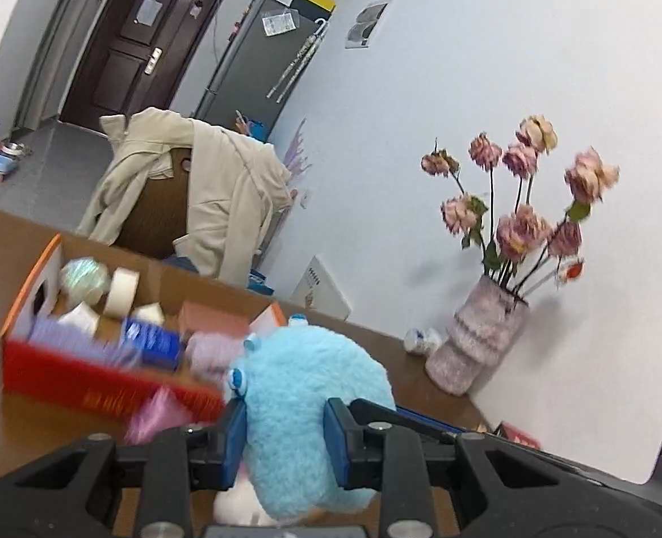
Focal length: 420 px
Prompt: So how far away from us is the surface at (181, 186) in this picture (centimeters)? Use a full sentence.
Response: Relative to the camera, the surface at (181, 186) sits at a depth of 113.4 centimeters.

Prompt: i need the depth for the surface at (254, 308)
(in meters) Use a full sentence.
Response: From where the picture was taken, the surface at (254, 308) is about 0.608 meters away.

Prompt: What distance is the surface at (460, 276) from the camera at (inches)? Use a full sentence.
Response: The z-distance from the camera to the surface at (460, 276) is 40.8 inches.

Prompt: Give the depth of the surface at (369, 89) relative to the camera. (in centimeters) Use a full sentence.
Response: The surface at (369, 89) appears at a camera distance of 182.9 centimeters.

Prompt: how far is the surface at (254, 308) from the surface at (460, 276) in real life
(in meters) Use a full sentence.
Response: The segment joining the surface at (460, 276) and the surface at (254, 308) has a length of 0.615 meters.

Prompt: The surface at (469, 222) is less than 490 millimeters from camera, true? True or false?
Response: false

